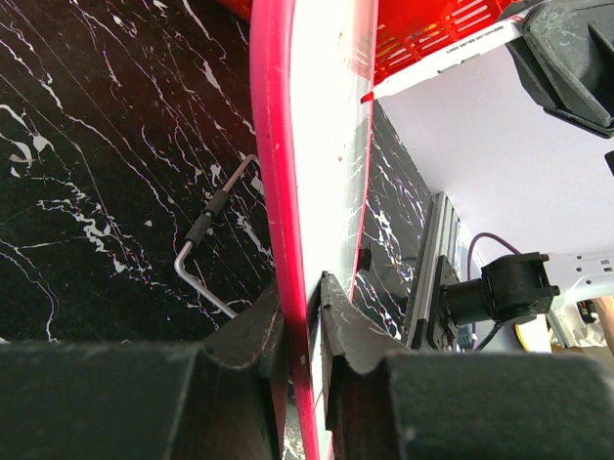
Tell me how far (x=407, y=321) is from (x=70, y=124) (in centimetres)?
42.2

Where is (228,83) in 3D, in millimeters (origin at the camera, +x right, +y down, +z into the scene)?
(-75, -140, 364)

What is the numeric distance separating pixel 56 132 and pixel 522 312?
533 millimetres

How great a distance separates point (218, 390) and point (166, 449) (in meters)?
0.014

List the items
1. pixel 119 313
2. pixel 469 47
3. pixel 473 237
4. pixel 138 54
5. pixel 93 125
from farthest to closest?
pixel 473 237 → pixel 138 54 → pixel 93 125 → pixel 119 313 → pixel 469 47

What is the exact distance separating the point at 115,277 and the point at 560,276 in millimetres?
506

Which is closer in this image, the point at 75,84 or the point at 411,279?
the point at 75,84

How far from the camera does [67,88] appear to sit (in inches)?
9.35

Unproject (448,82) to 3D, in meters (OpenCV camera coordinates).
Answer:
(0.253, -0.264, 0.679)

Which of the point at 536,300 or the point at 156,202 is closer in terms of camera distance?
the point at 156,202

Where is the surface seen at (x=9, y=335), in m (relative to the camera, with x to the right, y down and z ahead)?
(-0.138, 0.049, 0.175)

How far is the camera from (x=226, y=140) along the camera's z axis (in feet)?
1.101

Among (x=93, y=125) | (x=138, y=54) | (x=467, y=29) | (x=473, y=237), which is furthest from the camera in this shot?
(x=473, y=237)

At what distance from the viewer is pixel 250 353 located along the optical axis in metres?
0.075

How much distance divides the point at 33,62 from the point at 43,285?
0.444 ft

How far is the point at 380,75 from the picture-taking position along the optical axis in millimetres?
538

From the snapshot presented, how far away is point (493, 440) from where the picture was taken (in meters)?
0.029

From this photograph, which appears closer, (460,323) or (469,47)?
(469,47)

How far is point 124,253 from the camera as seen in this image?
0.230 metres

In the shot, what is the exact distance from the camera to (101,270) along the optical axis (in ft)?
0.708

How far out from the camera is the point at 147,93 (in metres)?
0.285

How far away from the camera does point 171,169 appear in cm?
27.9

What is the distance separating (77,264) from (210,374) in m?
0.202
